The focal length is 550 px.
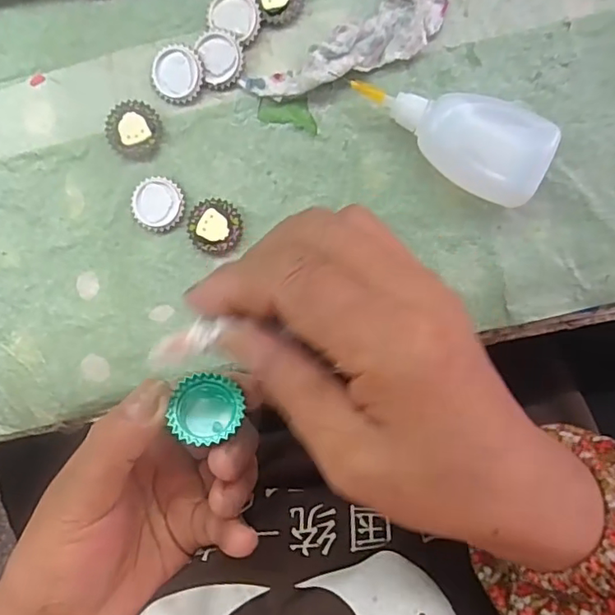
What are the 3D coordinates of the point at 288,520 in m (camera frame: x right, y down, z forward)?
(-0.010, 0.108, 0.280)

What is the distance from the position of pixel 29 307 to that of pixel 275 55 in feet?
0.617

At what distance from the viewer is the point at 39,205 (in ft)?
0.974

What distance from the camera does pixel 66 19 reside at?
0.953 feet

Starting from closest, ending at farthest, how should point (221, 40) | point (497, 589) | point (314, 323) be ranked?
1. point (314, 323)
2. point (497, 589)
3. point (221, 40)

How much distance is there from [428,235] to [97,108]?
186 millimetres

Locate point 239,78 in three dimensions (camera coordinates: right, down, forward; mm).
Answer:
(-35, -118, 286)

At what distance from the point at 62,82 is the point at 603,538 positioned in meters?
0.323

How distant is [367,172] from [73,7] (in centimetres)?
17.6

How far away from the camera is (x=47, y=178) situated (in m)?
0.296

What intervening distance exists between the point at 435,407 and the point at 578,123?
0.201 m

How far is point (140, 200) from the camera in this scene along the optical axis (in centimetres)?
29.0

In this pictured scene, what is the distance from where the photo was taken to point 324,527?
0.279m

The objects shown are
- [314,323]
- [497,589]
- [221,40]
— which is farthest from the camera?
[221,40]

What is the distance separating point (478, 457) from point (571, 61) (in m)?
0.221

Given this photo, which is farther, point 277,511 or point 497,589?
point 277,511

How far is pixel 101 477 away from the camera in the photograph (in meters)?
0.224

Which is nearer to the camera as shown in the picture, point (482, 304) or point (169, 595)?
point (169, 595)

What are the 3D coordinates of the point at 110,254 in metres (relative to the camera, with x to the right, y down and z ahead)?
(-0.105, -0.028, 0.297)

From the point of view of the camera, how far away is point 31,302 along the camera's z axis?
0.299 metres

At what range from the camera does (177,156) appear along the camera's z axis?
292 millimetres

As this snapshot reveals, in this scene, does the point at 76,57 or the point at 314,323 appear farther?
the point at 76,57

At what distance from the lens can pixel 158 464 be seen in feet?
0.882
